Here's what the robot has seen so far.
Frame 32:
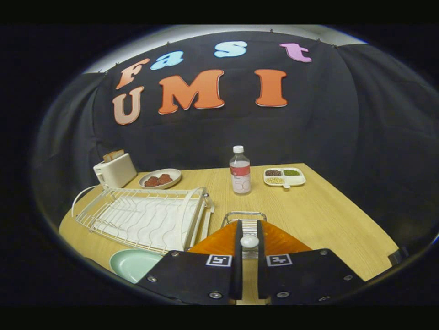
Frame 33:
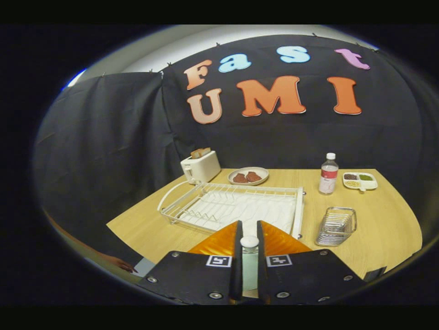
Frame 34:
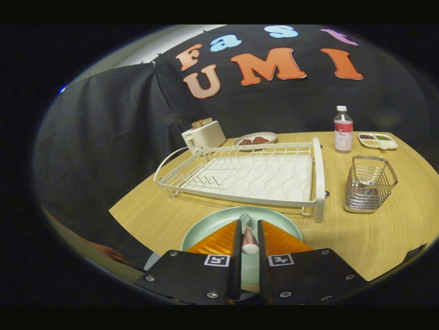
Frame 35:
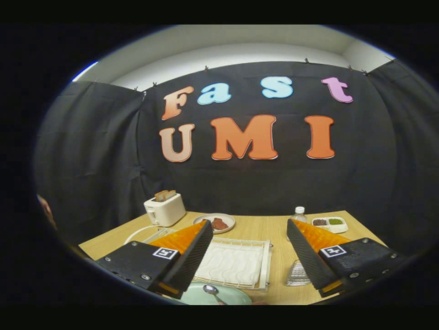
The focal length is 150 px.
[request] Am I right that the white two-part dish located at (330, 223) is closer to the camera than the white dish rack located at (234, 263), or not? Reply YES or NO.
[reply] NO
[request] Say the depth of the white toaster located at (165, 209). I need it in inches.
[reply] 24.2
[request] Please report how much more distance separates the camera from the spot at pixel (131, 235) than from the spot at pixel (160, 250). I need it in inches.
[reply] 17.8
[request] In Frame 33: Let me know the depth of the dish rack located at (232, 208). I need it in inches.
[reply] 19.2
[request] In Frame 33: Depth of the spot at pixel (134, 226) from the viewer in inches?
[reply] 19.2
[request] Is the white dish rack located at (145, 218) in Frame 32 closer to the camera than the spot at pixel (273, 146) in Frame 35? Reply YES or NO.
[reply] YES
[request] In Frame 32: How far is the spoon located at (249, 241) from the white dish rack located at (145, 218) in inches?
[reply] 14.9
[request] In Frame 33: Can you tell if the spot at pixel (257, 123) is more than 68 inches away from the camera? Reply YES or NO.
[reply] NO
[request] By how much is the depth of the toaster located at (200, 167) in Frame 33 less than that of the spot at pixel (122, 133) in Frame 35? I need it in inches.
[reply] 9.5
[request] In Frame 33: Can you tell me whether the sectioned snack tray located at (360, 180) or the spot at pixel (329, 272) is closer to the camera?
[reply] spot at pixel (329, 272)
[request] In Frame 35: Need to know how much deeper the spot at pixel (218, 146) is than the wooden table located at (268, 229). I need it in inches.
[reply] 9.7
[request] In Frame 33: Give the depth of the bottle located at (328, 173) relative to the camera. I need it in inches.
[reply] 15.4
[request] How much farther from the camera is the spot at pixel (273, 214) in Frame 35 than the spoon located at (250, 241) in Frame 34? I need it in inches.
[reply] 25.0
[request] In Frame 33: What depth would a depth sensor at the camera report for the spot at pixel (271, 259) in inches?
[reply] 2.5
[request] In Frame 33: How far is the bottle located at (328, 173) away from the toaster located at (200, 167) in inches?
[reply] 21.2
